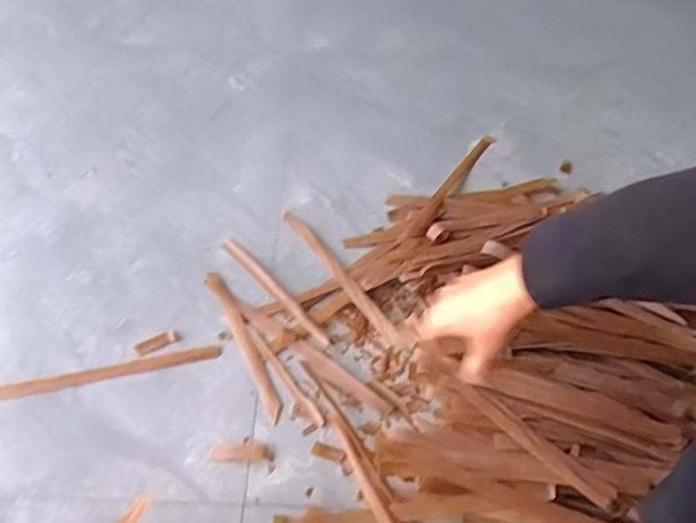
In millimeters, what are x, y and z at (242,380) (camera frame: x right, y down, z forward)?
(-128, 144, 727)

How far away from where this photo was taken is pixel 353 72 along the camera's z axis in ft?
3.39

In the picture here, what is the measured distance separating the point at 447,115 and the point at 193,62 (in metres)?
0.45

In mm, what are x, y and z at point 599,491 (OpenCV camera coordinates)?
(246, 224, 587)

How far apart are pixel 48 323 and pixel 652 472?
2.344 feet

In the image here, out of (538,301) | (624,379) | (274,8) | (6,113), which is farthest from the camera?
(274,8)

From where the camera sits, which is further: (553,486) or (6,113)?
(6,113)

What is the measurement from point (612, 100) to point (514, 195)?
0.948 feet

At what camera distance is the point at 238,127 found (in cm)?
97.2

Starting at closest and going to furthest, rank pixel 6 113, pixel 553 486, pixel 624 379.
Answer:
pixel 553 486 < pixel 624 379 < pixel 6 113

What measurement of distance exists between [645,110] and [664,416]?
1.976 ft

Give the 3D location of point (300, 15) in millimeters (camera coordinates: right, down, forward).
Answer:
(-91, -474, 1160)

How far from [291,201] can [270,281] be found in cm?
14.0

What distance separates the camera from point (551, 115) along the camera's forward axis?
994 mm

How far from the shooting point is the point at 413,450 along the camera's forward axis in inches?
25.28

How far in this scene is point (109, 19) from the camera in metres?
1.10

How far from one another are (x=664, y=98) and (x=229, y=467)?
0.95m

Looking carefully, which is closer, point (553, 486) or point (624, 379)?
point (553, 486)

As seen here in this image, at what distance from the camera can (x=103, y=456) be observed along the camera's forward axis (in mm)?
673

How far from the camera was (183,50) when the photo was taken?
1062 mm

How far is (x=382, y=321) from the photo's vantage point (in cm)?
74.1

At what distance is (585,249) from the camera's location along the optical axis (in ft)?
1.24

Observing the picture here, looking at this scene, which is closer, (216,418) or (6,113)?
(216,418)
